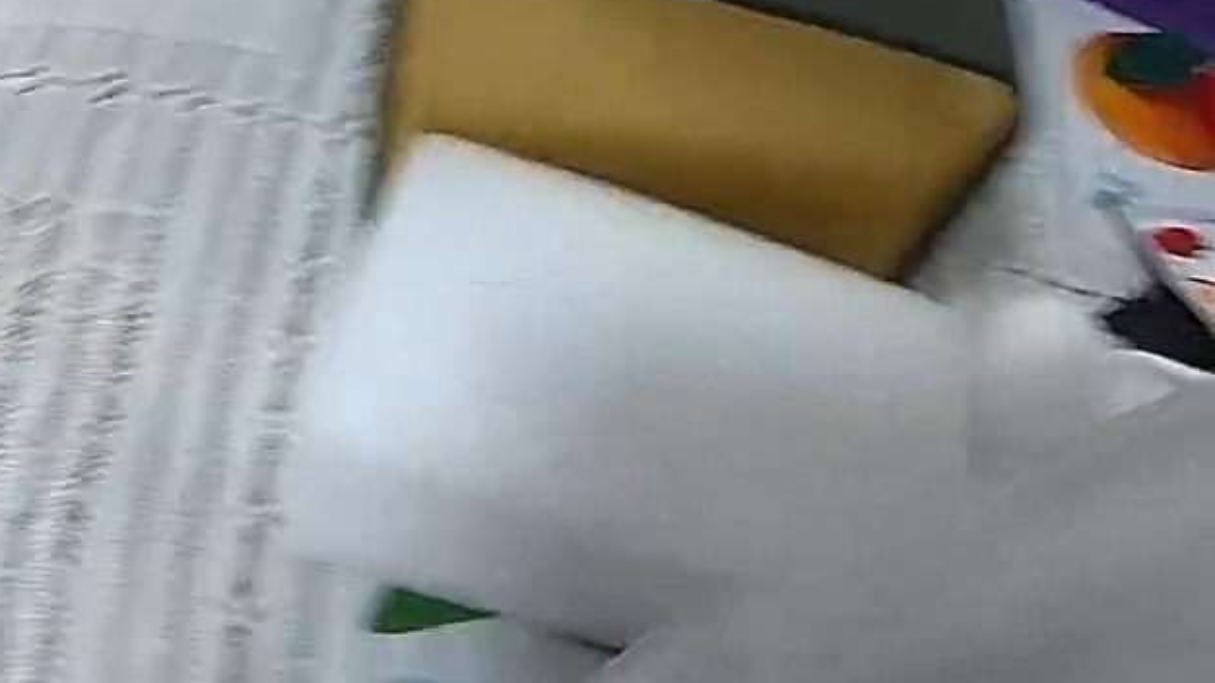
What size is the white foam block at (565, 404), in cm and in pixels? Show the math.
Actual size ≈ 6.9 cm
Edges: (324, 330), (908, 511)
Size in the image = √((908 - 324)² + (511 - 330)²) = 611 px
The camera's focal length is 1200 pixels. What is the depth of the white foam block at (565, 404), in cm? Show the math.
Distance = focal length · actual size / size in the image = 1200 · 6.9 / 611 = 13.6 cm
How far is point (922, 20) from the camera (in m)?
0.13
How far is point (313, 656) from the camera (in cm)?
13.8
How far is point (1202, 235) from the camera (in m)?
0.23
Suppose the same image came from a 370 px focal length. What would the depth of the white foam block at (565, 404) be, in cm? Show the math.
Distance = focal length · actual size / size in the image = 370 · 6.9 / 611 = 4.2 cm
